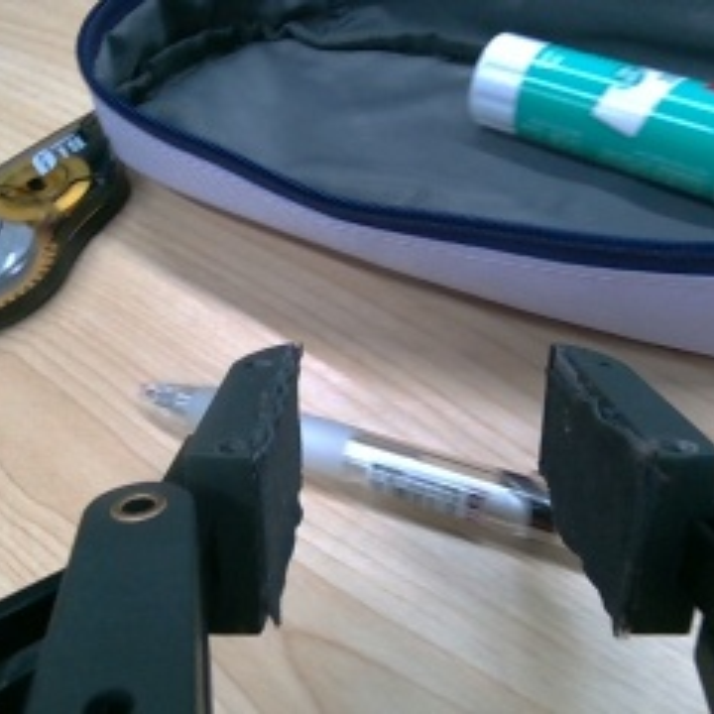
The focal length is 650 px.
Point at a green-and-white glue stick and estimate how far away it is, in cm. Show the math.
Location: (679, 132)
Endpoints: (661, 183), (687, 79)
Apparent size = √((687 − 661)² + (183 − 79)²) = 107 px
Physical size ≈ 2.5 cm
Distance from the camera = focal length × physical size ÷ apparent size = 650 × 2.5 ÷ 107 = 15.2 cm
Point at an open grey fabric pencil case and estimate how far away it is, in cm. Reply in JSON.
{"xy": [635, 281], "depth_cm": 12.3}
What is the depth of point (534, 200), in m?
0.172
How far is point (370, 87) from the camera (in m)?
0.212
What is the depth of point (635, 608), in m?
0.076
